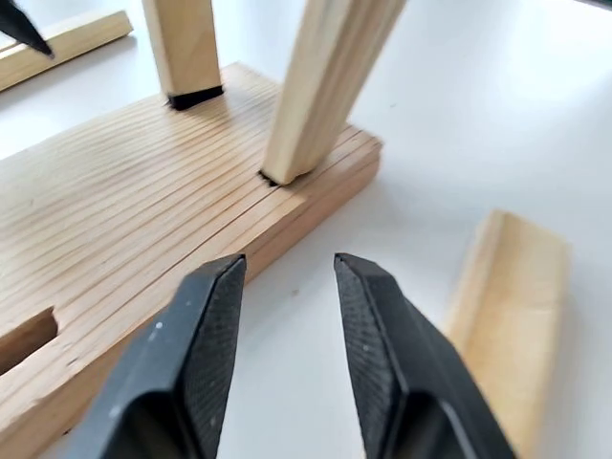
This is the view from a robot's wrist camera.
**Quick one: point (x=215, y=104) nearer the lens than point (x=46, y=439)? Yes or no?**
No

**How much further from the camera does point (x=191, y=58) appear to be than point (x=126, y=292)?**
Approx. 0.057 m

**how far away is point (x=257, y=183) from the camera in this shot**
Approx. 0.142 m

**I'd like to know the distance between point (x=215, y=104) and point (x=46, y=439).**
Approx. 0.178 m

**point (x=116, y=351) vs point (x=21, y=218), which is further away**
Point (x=21, y=218)

